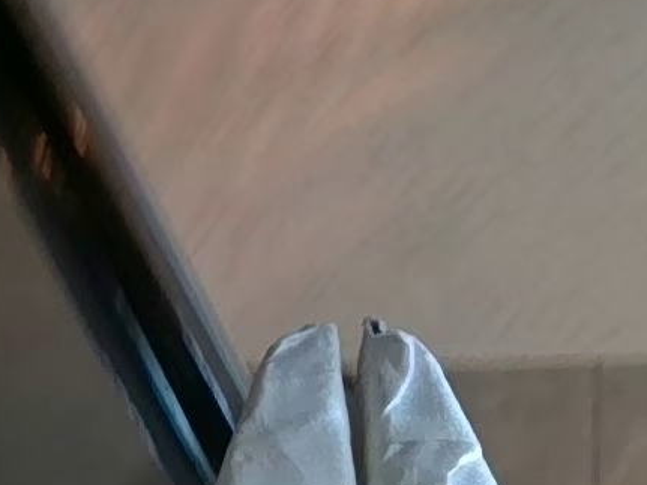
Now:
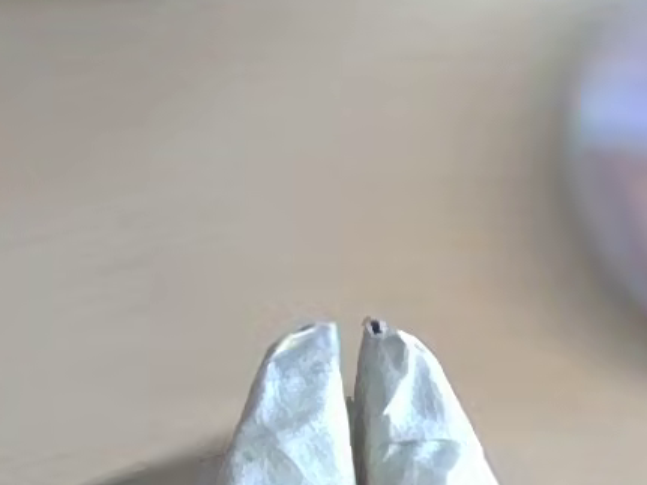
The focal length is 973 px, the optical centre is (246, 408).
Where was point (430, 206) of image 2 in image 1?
out of view
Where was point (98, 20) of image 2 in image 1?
out of view
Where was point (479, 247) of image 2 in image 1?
out of view
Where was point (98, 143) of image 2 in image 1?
out of view
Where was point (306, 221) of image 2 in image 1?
out of view
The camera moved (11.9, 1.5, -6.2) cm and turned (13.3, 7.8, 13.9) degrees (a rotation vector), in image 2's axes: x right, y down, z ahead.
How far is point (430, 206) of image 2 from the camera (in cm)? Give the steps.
Same point in image 1: out of view, so can't triangulate
Depth ≈ 42.9 cm
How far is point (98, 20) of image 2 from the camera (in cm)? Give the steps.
Same point in image 1: out of view, so can't triangulate
Depth ≈ 43.0 cm
